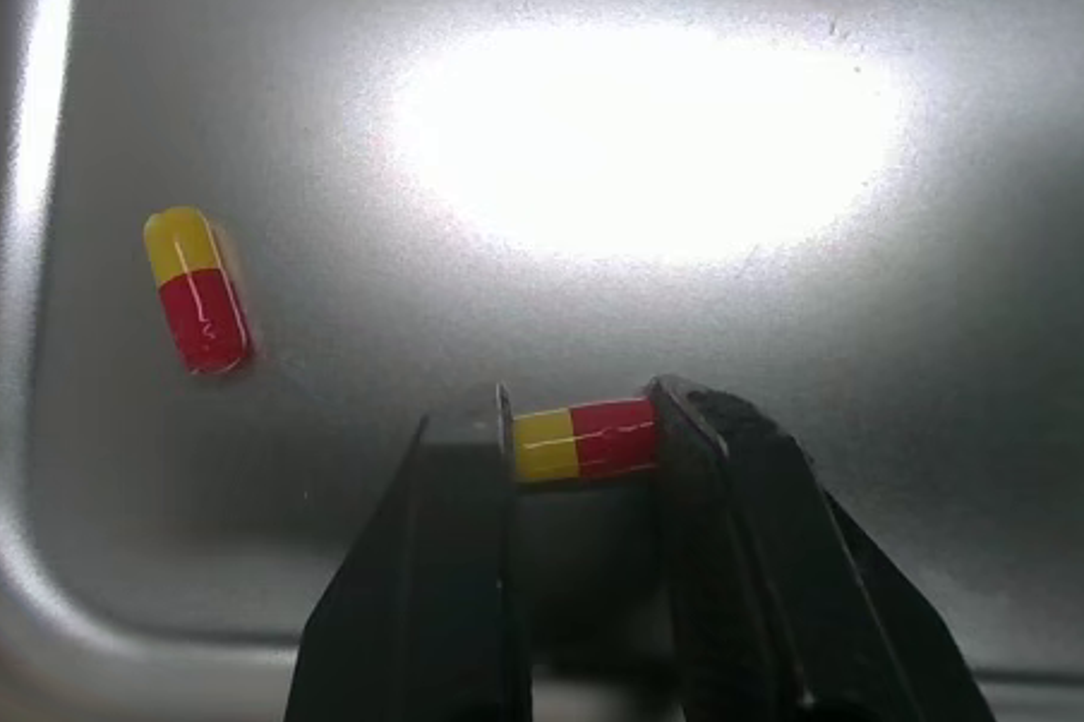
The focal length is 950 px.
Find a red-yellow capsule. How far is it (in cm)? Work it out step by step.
Location: (200, 301)
Endpoints: (169, 209), (223, 371)
Span in pixels = sqrt((223 - 169)^2 + (371 - 209)^2) = 171 px
Real span: about 1.9 cm
Distance = focal length * real span / span in pixels = 950 * 1.9 / 171 = 10.6 cm
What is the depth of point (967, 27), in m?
0.112
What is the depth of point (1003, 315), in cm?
10.8
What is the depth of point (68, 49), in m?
0.117
